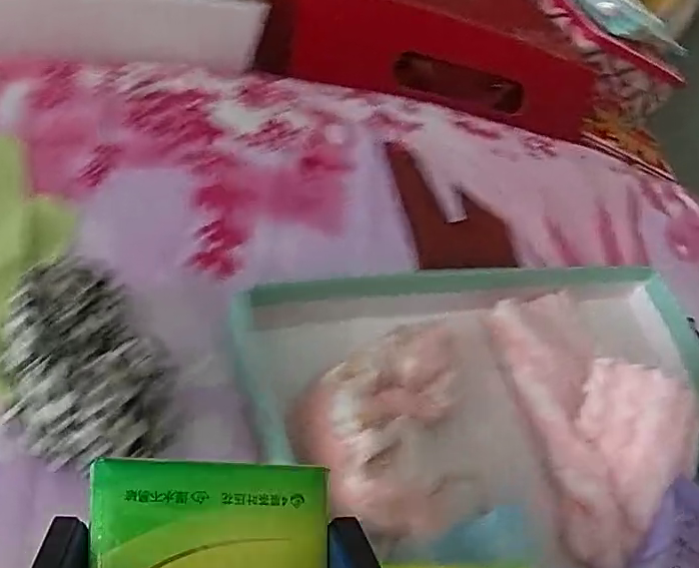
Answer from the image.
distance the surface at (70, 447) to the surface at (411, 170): 276 mm
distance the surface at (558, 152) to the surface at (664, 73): 329 mm
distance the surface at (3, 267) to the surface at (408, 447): 181 mm
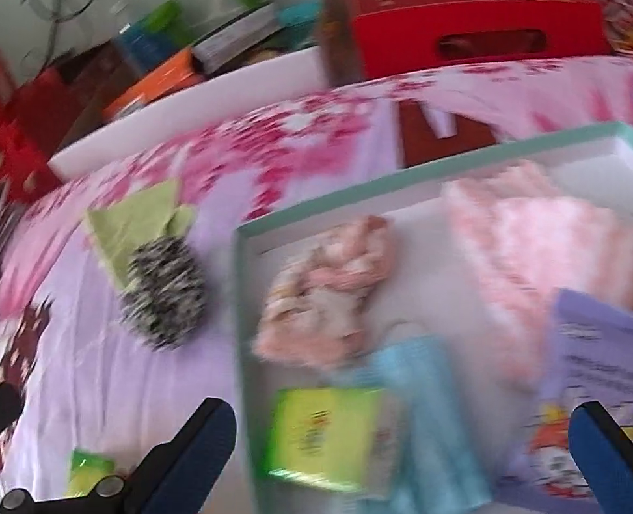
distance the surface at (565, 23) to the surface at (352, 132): 334 mm
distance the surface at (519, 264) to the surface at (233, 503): 200 mm
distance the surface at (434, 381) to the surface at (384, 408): 32 mm
